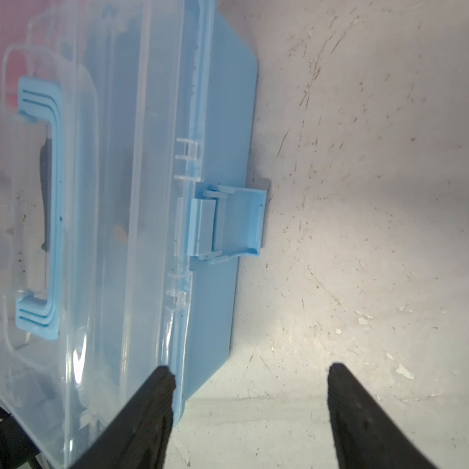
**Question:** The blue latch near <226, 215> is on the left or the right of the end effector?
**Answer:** left

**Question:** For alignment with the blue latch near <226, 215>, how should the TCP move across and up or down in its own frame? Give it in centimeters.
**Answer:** left: 1 centimeter; up: 2 centimeters

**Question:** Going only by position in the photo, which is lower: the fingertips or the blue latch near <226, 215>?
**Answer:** the fingertips

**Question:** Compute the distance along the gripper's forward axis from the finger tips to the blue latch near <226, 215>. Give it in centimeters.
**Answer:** approximately 9 centimeters

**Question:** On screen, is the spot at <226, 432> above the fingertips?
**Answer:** no

